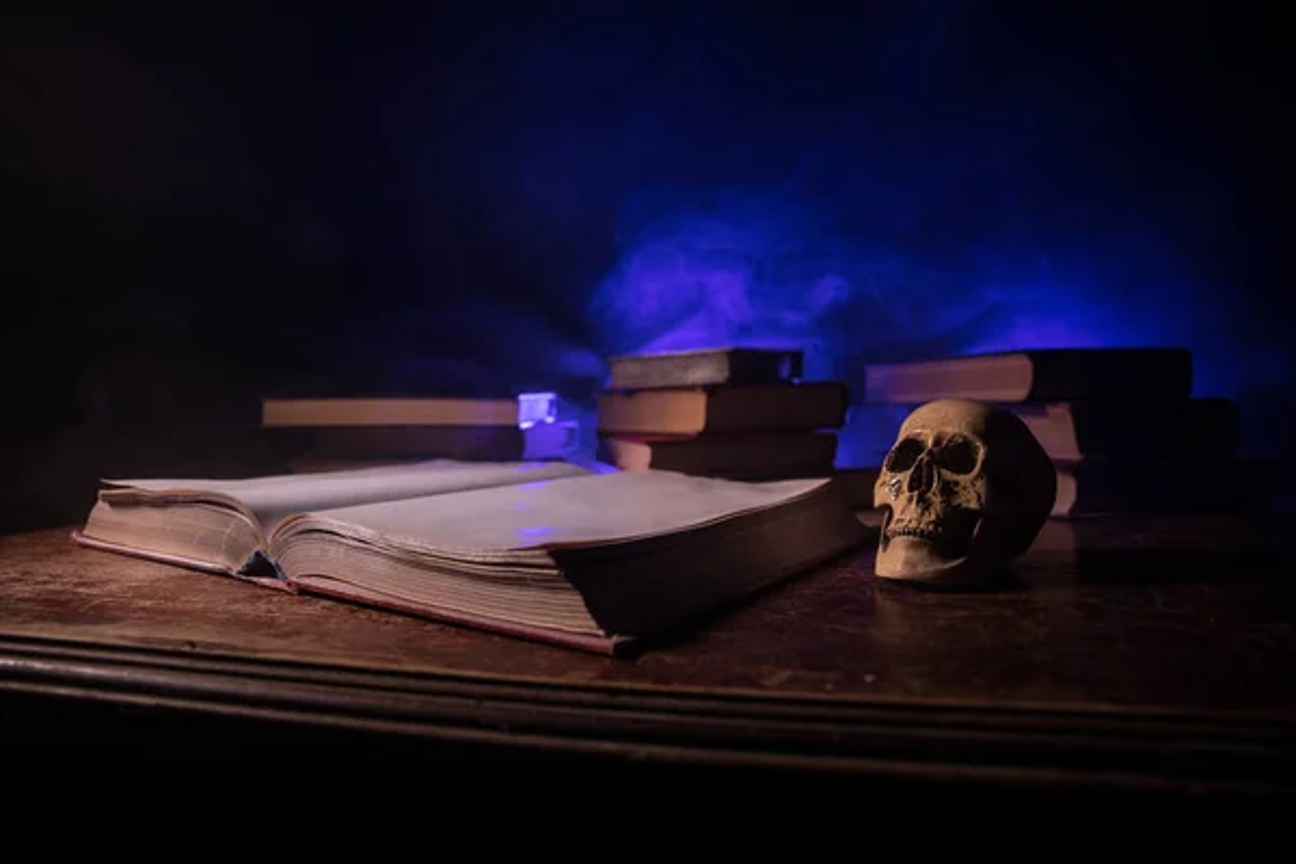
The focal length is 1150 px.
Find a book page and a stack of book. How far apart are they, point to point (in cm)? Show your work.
Book page: pixel (554, 510), depth: about 57.7 cm
Stack of book: pixel (1098, 422), depth: about 80.2 cm
Gap in the image plane: about 36.5 cm
Depth gap = 80.2 - 57.7 = 22.5 cm
Total distance = sqrt(gap in the image plane^2 + depth gap^2) = sqrt(36.5^2 + 22.5^2) = 42.9 cm
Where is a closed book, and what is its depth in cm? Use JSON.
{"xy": [1040, 374], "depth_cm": 79.5}
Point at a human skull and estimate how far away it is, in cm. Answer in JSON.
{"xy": [960, 493], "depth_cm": 55.5}
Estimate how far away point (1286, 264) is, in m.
0.929
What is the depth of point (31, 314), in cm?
103.0
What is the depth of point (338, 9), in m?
1.028
